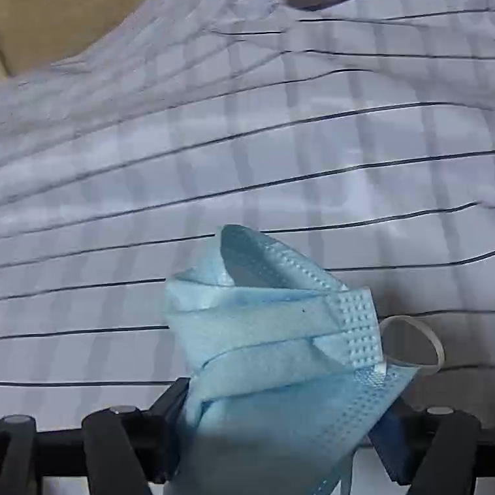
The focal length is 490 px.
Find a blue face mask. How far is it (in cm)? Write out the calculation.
Location: (292, 374)
Endpoints: (192, 376), (412, 378)
Apparent size = √((412 - 192)² + (378 - 376)²) = 220 px
Physical size ≈ 5.5 cm
Depth = focal length · physical size / apparent size = 490 · 5.5 / 220 = 12.2 cm
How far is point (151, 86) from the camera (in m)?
0.364
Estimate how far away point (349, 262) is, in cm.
27.3
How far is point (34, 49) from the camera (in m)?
0.695
